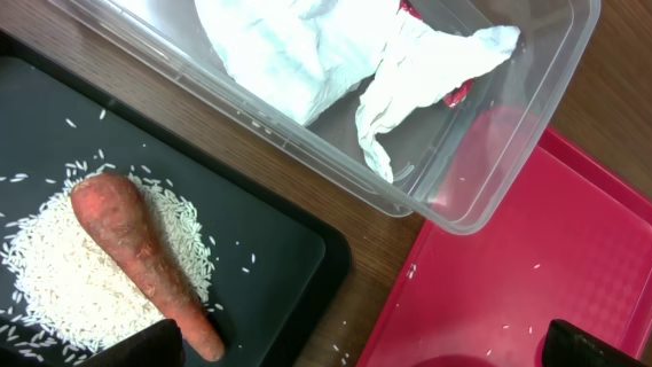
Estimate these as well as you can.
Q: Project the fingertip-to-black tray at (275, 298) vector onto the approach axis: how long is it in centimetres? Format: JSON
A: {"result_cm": 15.7}
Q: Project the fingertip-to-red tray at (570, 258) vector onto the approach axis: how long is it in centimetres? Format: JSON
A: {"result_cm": 24.2}
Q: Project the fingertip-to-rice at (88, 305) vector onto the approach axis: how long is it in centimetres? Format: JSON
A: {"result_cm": 12.2}
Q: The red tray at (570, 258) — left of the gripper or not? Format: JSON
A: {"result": false}
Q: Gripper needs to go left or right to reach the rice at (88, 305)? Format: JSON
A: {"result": "left"}
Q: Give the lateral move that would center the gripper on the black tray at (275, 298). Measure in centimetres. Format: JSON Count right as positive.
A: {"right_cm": -7.0}
